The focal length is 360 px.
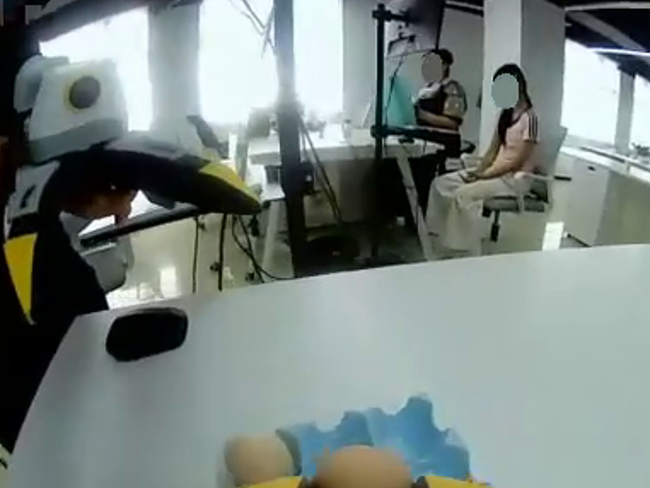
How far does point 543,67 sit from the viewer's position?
3.184 metres

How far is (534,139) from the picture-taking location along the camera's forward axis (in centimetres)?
167.5

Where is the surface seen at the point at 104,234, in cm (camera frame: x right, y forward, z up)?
(-28.9, 41.1, 2.5)

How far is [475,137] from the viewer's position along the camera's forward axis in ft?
13.425

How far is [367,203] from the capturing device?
2.190 meters

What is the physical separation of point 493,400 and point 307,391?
156 mm

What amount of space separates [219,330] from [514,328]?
0.317 metres

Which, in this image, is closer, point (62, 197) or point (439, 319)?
point (62, 197)

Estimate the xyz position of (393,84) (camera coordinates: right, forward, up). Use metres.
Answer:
(0.279, 1.460, 0.715)

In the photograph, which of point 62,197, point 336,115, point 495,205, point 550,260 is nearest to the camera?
point 62,197

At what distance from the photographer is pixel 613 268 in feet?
1.535

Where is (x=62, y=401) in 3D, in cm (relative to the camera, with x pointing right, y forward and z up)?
(-26.7, 26.1, -13.8)

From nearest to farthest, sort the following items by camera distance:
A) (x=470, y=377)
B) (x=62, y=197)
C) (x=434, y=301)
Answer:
(x=62, y=197)
(x=470, y=377)
(x=434, y=301)

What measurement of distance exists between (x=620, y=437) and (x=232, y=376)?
0.343m

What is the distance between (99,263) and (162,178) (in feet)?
4.205

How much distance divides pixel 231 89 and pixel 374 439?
160.55 inches

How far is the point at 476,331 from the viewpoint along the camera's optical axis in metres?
0.337

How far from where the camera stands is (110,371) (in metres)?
0.306

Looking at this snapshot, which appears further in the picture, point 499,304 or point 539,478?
point 499,304

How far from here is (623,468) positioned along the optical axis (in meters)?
0.158

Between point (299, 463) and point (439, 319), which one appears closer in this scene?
point (299, 463)

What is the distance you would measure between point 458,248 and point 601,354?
1635 mm

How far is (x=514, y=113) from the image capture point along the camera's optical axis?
1738 mm
